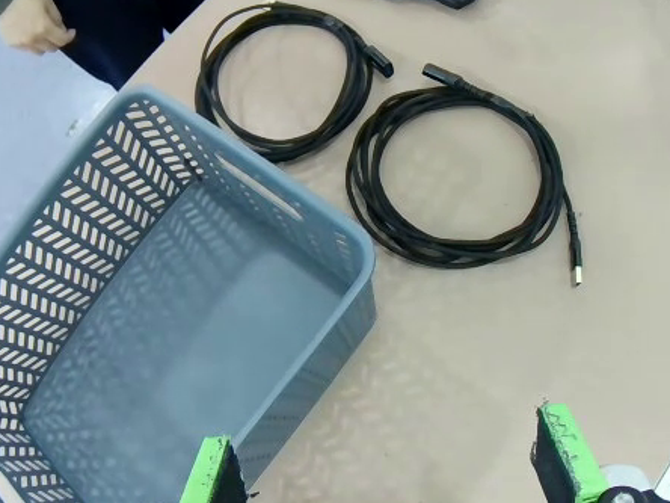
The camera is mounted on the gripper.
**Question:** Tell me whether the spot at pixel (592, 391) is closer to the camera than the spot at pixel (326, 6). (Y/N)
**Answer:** Y

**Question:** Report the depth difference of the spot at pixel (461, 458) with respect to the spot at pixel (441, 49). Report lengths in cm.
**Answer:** approx. -10.7 cm

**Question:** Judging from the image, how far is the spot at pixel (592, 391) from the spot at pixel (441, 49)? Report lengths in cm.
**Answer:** approx. 32.1 cm

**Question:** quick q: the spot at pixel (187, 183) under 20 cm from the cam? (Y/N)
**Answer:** N

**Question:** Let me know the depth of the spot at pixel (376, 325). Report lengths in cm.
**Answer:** approx. 40.1 cm

